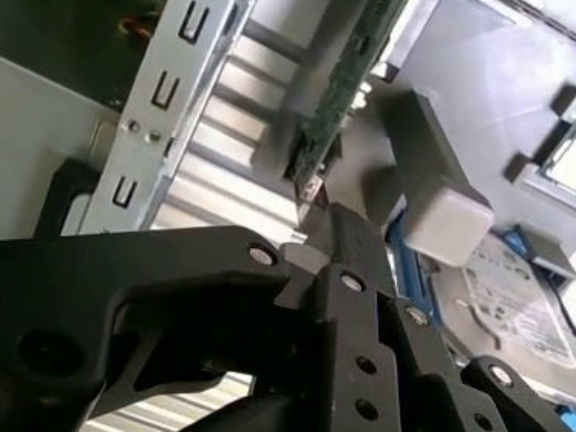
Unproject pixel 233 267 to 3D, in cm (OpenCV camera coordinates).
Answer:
(-1.0, 0.9, 10.9)

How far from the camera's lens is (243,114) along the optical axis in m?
0.368

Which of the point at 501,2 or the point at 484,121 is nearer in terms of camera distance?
the point at 501,2

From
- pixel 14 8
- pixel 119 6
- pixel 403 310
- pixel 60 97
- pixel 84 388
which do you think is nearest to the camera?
pixel 84 388

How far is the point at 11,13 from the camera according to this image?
23.1 centimetres

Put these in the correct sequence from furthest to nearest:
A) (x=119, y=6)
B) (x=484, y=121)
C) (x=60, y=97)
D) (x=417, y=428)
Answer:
(x=484, y=121)
(x=119, y=6)
(x=60, y=97)
(x=417, y=428)

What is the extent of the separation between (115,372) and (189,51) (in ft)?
0.366

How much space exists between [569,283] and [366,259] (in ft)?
0.904

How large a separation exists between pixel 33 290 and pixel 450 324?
8.73 inches

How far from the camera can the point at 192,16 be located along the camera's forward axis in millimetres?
175

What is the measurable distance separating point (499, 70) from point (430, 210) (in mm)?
149

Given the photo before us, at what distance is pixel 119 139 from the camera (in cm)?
19.3

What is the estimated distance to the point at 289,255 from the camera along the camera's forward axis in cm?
13.1

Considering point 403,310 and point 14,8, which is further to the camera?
point 14,8

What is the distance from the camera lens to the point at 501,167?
36.7 centimetres

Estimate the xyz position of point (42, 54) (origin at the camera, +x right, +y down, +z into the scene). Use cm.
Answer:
(-8.3, -5.4, 21.4)

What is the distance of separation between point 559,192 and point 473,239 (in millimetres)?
159

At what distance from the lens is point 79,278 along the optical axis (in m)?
0.086

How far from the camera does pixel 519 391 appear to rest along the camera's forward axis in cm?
11.0

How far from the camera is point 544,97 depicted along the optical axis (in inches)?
13.64

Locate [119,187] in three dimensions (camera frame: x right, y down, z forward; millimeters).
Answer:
(-54, -9, 201)

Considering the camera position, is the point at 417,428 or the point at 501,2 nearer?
the point at 417,428
